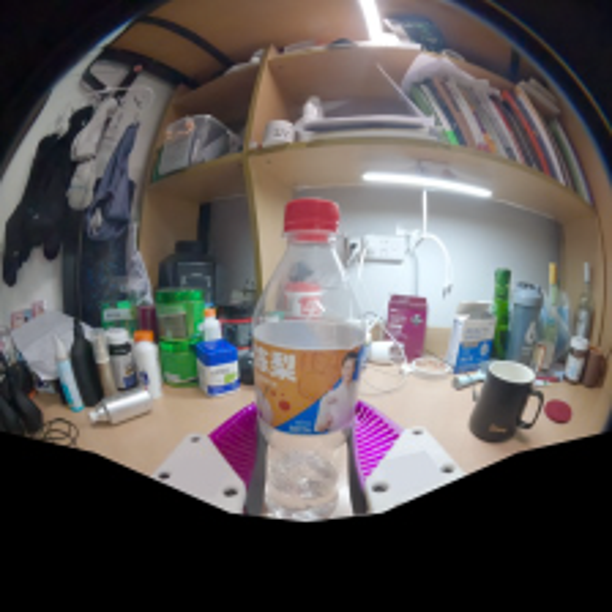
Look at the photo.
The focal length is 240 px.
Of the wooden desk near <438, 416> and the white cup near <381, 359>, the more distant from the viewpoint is the white cup.
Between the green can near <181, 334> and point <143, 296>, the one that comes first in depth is the green can near <181, 334>.
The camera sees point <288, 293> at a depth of 0.090 meters.
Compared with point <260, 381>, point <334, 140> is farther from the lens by 0.264 meters.
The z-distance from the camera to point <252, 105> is 0.399 meters.
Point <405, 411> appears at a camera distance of 0.342 meters.
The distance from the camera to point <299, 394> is 0.088 meters.
